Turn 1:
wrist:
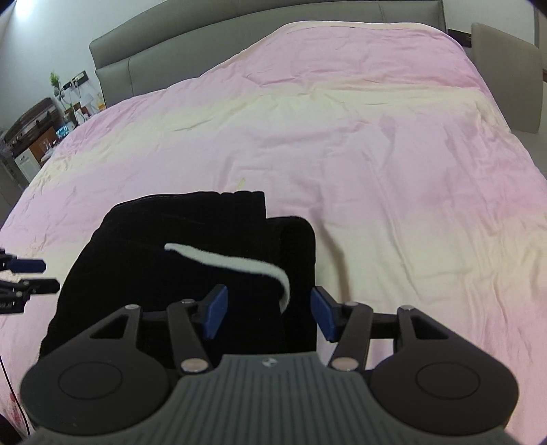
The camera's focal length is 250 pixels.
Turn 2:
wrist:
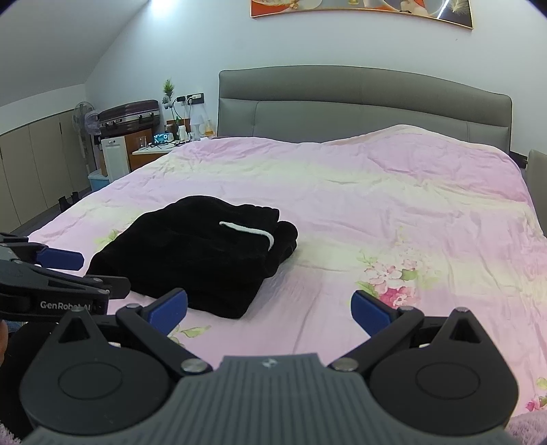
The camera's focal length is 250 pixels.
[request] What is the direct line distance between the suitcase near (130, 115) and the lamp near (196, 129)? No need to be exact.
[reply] 0.58 m
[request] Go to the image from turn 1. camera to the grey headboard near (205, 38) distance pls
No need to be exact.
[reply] 0.89 m
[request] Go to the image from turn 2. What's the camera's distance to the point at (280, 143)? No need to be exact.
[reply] 1.18 m
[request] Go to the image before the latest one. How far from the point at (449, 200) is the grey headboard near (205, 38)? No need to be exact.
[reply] 1.17 m
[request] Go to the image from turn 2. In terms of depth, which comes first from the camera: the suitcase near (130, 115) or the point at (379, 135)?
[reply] The point at (379, 135)
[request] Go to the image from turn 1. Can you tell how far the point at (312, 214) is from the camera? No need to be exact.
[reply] 0.31 m
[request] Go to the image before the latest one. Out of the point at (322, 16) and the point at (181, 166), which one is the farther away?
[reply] The point at (322, 16)
